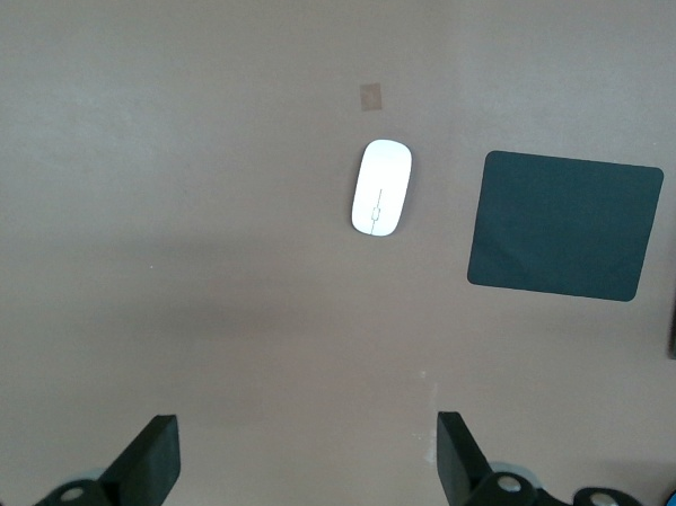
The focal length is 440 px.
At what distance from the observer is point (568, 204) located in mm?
516

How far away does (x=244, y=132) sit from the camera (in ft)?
1.720

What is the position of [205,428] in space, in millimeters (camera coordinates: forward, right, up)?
(596, -182, -242)

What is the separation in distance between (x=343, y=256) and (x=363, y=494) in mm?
337

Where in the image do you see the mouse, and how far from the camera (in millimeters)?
(380, 187), 513 millimeters

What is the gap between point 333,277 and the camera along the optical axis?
55.0 cm

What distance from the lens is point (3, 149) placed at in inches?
21.43

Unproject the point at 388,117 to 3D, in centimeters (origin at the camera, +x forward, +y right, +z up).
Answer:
(51.3, 5.9, 15.8)

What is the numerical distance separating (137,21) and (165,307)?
347 mm

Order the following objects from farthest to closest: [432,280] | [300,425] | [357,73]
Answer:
[300,425] → [432,280] → [357,73]

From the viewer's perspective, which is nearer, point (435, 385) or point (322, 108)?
point (322, 108)

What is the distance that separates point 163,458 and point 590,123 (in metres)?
0.545

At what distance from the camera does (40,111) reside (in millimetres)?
533

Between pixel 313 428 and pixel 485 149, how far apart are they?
1.382 ft

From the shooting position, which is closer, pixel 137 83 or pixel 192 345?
pixel 137 83

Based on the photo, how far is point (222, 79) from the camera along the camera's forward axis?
51.5 cm

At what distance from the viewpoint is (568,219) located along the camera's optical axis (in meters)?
0.519

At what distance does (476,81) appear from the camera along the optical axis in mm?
499
